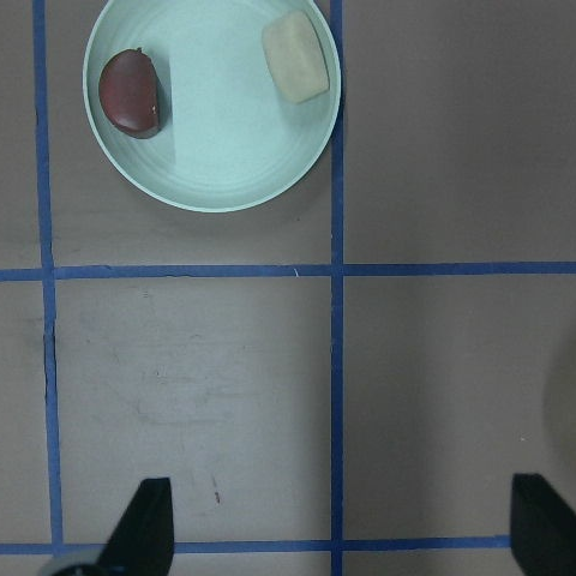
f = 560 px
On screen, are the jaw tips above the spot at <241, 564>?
yes
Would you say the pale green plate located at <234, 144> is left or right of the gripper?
left
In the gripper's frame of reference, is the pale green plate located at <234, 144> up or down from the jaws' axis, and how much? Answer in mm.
up by 144 mm
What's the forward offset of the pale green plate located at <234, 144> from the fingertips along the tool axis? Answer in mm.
around 309 mm
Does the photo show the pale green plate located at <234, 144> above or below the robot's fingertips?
above
